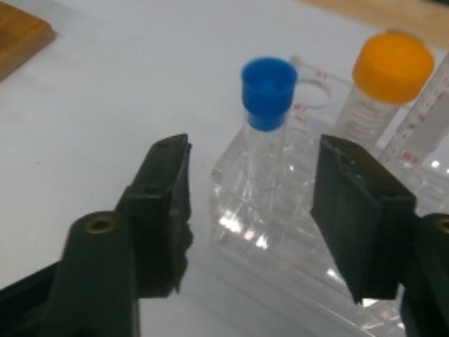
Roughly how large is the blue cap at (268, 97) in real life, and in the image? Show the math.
Actual size ≈ 2.2 cm
Edge pixels: (268, 57), (268, 129)
Size in pixels = 129 - 57 = 72 px
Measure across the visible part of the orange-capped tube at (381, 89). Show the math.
Actual size ≈ 1.8 cm
Edge pixels: (352, 75), (406, 102)
Size in pixels = sqrt((406 - 352)^2 + (102 - 75)^2) = 60 px
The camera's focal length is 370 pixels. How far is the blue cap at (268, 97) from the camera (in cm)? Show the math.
Depth = focal length * actual size / size in pixels = 370 * 2.2 / 72 = 11.3 cm
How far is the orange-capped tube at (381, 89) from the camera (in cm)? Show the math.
Depth = focal length * actual size / size in pixels = 370 * 1.8 / 60 = 11.1 cm
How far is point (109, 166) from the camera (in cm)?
22.3
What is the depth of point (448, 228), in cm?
6.8
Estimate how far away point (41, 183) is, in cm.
21.5
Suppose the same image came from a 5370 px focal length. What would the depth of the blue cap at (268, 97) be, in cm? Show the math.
Depth = focal length * actual size / size in pixels = 5370 * 2.2 / 72 = 164.1 cm
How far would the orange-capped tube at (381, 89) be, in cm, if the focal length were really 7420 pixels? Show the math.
Depth = focal length * actual size / size in pixels = 7420 * 1.8 / 60 = 222.6 cm
